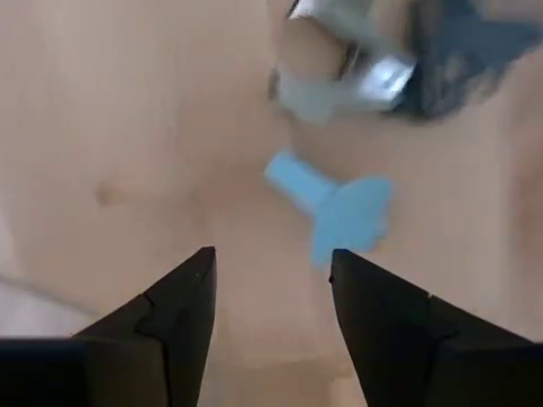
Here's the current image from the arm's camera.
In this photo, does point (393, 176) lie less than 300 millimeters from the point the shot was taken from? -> yes
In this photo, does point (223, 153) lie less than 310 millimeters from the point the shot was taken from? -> yes
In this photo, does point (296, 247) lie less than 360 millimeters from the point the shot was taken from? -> yes
